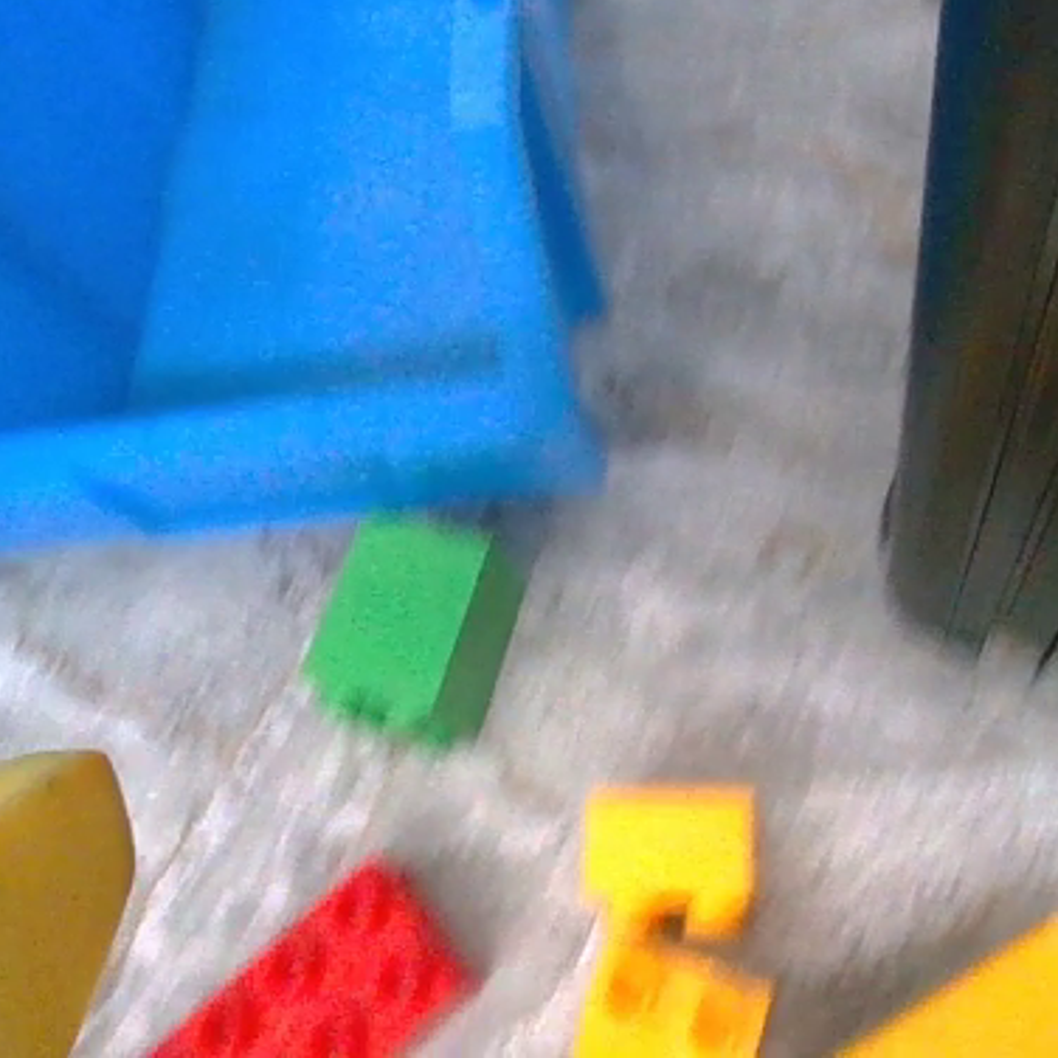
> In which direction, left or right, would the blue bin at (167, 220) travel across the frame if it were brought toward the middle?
right
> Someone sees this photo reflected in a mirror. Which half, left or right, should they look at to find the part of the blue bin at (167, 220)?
right
